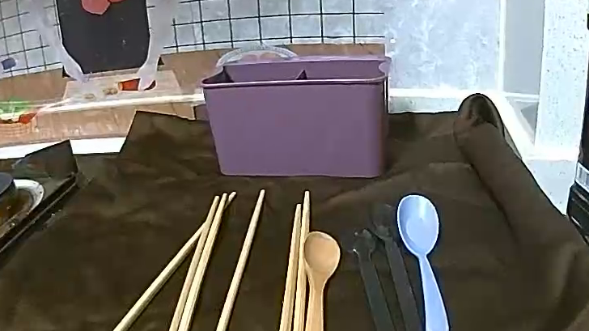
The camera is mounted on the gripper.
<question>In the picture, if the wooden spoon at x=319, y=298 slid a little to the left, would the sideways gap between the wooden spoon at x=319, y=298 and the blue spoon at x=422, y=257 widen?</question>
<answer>Yes</answer>
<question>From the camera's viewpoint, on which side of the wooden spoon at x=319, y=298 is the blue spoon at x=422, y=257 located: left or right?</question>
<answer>Right</answer>
